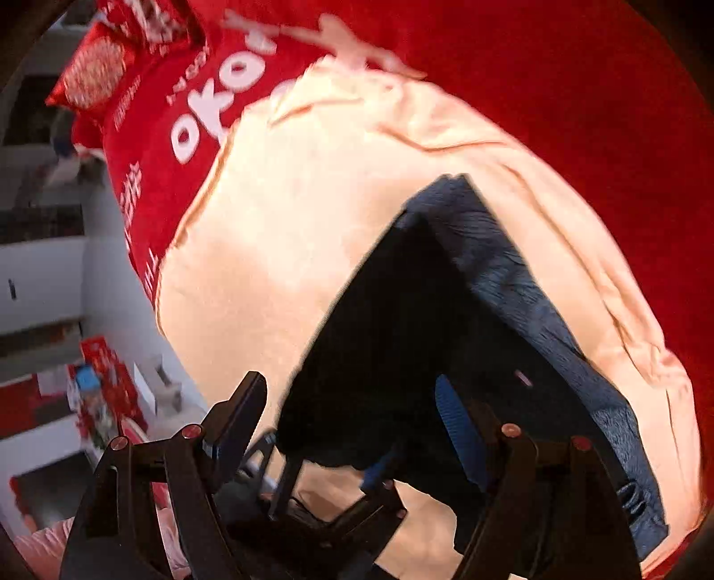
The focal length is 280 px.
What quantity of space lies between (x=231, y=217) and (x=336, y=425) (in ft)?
0.814

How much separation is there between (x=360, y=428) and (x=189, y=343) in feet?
1.034

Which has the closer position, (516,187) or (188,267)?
(516,187)

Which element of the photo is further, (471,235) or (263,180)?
(263,180)

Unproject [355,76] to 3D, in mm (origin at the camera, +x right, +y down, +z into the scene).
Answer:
(6, -225, 202)

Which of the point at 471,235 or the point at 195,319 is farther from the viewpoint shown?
the point at 195,319

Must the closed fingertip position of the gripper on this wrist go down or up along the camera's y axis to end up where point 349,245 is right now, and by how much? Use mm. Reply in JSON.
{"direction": "up", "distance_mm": 87}

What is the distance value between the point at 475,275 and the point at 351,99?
208 millimetres

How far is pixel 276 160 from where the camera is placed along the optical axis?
25.4 centimetres

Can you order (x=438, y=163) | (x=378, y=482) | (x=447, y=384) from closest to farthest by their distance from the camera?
(x=447, y=384) < (x=378, y=482) < (x=438, y=163)

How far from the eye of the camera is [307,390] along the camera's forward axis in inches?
6.39

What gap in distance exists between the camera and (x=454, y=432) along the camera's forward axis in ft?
0.290

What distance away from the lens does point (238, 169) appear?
0.274m

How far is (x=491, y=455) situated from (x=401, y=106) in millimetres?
263

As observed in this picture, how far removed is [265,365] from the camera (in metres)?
0.287

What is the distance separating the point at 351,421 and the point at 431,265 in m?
0.120

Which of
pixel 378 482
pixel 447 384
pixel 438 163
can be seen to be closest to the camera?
pixel 447 384

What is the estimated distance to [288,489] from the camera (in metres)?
0.141

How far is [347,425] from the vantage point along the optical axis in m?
0.162

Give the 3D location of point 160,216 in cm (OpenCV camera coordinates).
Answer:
(-31.0, -14.4, 35.6)

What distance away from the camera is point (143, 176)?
15.41 inches

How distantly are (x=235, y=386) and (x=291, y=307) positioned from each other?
15.1 centimetres

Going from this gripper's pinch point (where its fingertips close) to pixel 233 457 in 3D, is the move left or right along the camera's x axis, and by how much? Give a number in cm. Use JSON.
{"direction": "left", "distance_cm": 4.1}

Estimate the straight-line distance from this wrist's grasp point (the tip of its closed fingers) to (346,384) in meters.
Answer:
0.044

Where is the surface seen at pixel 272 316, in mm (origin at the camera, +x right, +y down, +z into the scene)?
(-78, 13, 272)

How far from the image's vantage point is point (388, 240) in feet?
0.606

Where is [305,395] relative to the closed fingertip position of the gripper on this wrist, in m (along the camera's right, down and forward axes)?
(-0.028, 0.020, 0.032)
